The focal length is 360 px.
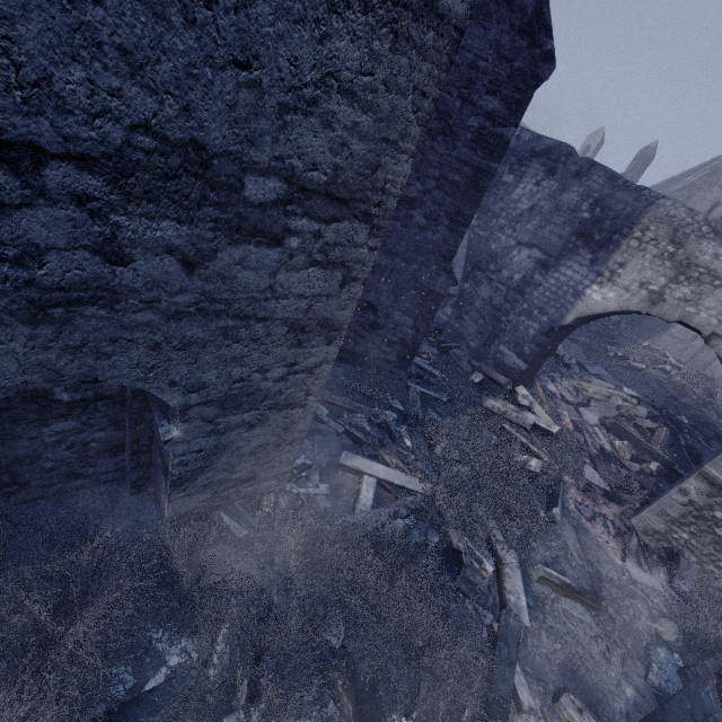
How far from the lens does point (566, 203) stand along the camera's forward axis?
6488 millimetres

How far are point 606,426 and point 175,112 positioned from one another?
32.3 ft

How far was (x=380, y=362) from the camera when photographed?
6664mm

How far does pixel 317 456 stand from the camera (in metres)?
4.66

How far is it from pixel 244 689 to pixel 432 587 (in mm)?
1817

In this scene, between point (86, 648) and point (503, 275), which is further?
point (503, 275)

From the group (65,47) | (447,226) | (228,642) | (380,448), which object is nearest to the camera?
(65,47)

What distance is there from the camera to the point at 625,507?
19.8 feet

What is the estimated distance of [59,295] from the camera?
1596 mm

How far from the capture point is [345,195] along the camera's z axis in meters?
2.10

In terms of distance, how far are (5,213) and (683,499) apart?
765 centimetres

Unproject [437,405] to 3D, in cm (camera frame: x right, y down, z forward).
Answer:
(137, 80, 648)

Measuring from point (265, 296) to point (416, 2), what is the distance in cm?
161

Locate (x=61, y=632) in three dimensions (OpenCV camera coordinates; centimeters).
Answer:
(-191, 173, 230)

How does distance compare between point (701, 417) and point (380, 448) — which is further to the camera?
point (701, 417)

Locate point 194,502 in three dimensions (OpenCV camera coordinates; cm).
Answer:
(-147, 125, 318)

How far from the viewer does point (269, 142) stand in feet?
5.54

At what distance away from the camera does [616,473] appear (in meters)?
6.93

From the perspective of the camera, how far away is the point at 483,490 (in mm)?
5039

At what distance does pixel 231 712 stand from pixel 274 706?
0.97 feet

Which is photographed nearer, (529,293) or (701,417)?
(529,293)

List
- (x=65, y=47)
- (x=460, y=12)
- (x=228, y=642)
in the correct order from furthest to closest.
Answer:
(x=228, y=642)
(x=460, y=12)
(x=65, y=47)

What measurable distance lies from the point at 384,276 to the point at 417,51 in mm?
3973
